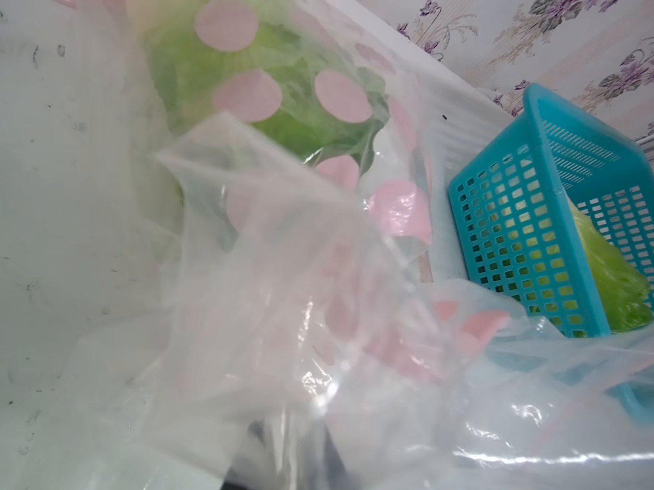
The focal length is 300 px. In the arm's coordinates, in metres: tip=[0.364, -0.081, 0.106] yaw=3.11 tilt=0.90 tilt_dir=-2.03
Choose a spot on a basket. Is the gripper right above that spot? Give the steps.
Basket: at (501, 184)
Spot straight below the gripper: (213, 407)
Offset right in the image ≈ 0.252 m
Offset up in the image ≈ 0.179 m
Image right, in the arm's axes = (cos(yaw), sin(yaw)) = (cos(3.11), sin(3.11)) = (-1.000, 0.032)
Image up, in the arm's axes = (-sin(yaw), cos(yaw)) = (-0.032, -1.000)
Move = offset right × image right + offset up × image up = 0.252 × (-1.000, 0.032) + 0.179 × (-0.032, -1.000) = (-0.258, -0.171) m
Goal = tip + move = (0.364, -0.081) + (-0.258, -0.171) = (0.106, -0.252) m
Distance to move = √((-0.258)² + (-0.171)²) = 0.310 m
Lined up (within 0.02 m)? 0.310 ≥ 0.02, so no
